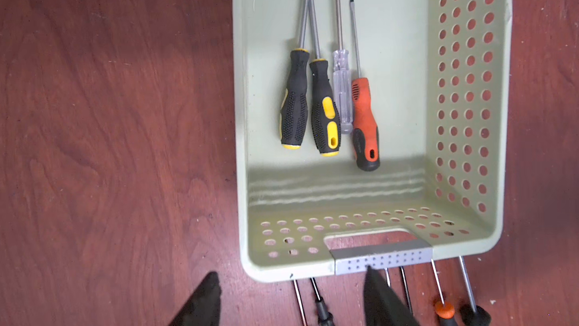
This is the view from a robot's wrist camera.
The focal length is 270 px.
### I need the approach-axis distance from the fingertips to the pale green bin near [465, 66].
Roughly 18.4 centimeters ahead of the tips.

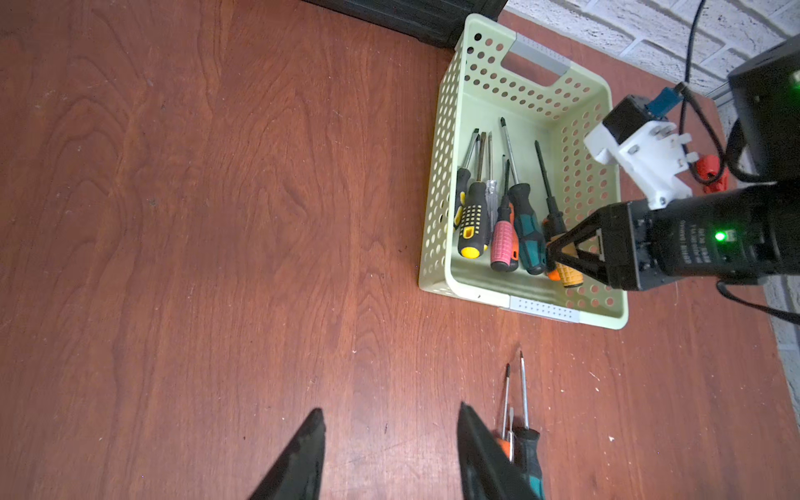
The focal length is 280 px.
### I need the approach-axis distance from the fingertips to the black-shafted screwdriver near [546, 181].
Roughly 33.9 centimeters ahead of the tips.

